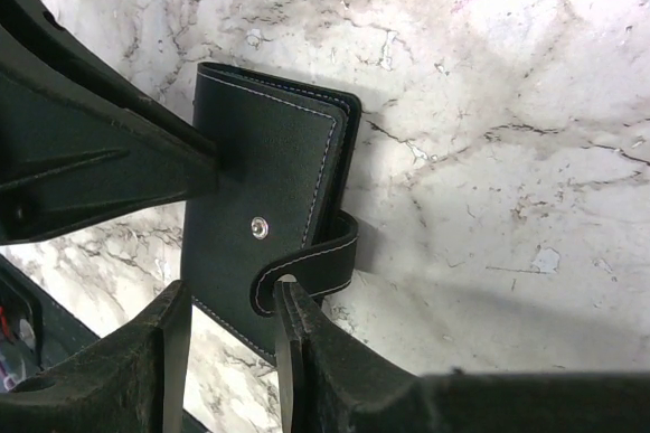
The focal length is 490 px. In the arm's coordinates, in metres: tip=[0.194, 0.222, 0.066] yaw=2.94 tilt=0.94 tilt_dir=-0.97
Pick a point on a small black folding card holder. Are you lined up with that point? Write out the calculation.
Small black folding card holder: pixel (267, 229)
Where the gripper would land if it went straight down: (247, 285)
Gap right in the image ≈ -0.020 m, after correcting for the viewing angle (in raw pixels, the point is right of the landing spot)
Gap up in the image ≈ 0.007 m
Image right, in the arm's axes = (cos(yaw), sin(yaw)) = (cos(2.94), sin(2.94)) = (-0.980, 0.200)
Image up, in the arm's axes = (-sin(yaw), cos(yaw)) = (-0.200, -0.980)
Move = gap right × image right + gap up × image up = -0.020 × (-0.980, 0.200) + 0.007 × (-0.200, -0.980) = (0.018, -0.011) m
Target = tip + move = (0.194, 0.222) + (0.018, -0.011) = (0.212, 0.211) m
Length of the move = √(0.018² + (-0.011)²) = 0.021 m
Lined up (within 0.02 m)? 0.021 ≥ 0.02, so no
